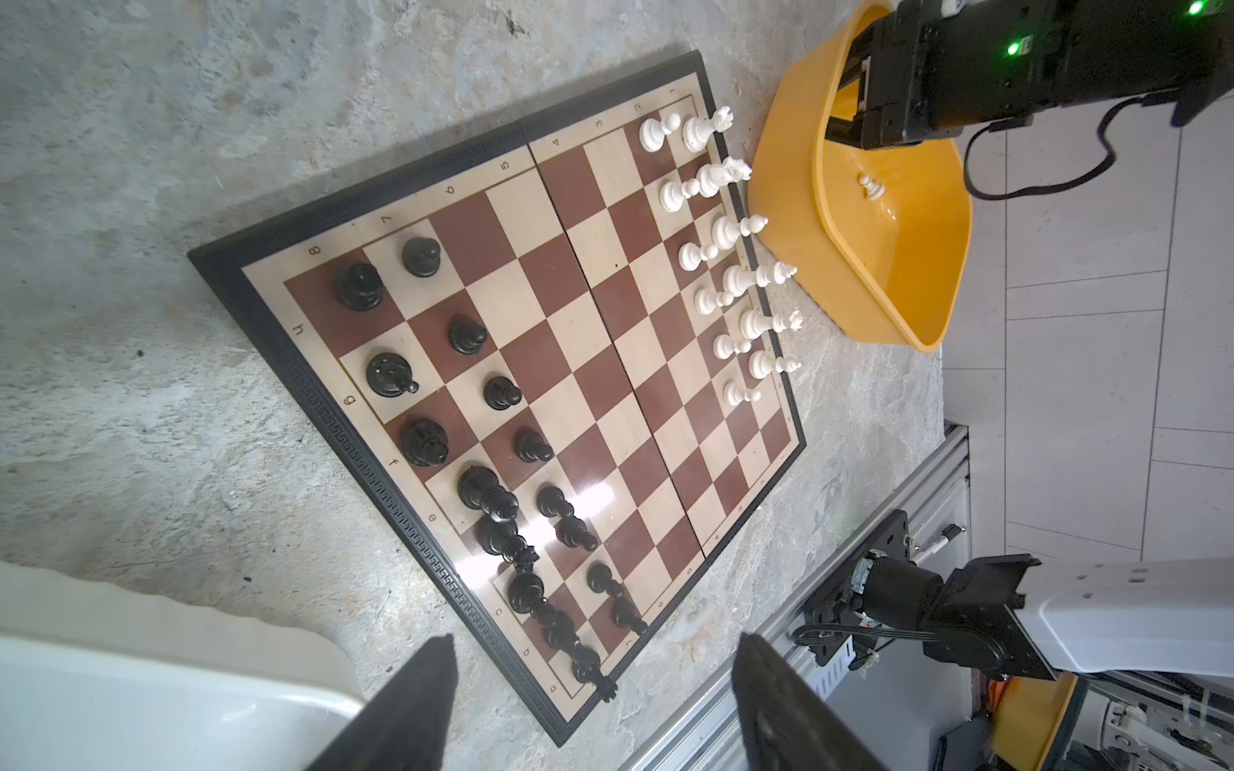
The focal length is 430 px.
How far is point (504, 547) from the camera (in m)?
0.217
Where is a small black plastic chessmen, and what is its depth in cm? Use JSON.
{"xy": [387, 373], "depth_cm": 17.2}
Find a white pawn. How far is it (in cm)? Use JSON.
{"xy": [653, 130], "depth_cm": 25.0}
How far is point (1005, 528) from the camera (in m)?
0.634
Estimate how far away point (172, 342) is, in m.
0.164
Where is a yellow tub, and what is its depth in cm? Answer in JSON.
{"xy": [876, 255], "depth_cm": 44.3}
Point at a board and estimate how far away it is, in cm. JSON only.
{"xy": [542, 212], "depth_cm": 22.3}
